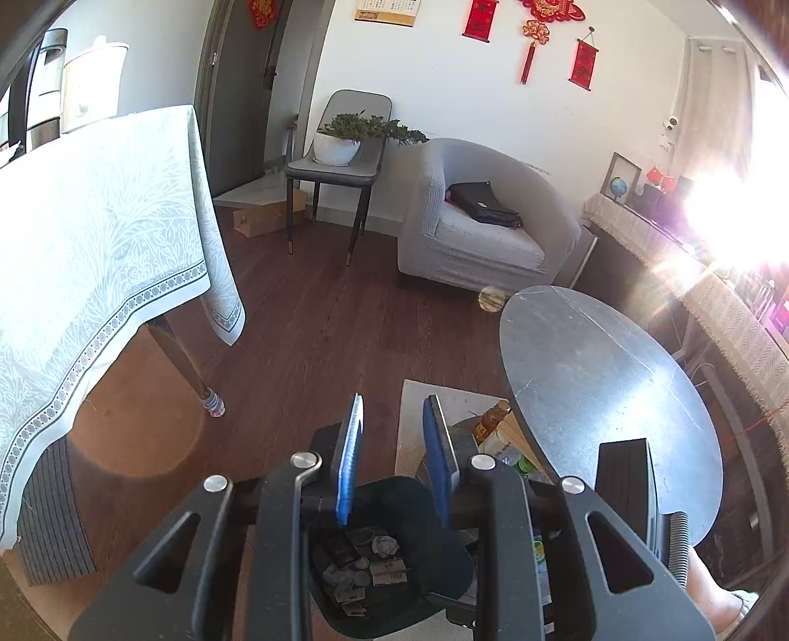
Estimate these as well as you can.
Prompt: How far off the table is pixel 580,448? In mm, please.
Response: about 0 millimeters

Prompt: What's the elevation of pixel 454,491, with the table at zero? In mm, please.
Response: about 118 millimeters

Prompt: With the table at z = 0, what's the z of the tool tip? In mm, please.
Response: about 84 millimeters

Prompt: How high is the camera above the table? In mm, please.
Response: about 192 millimeters

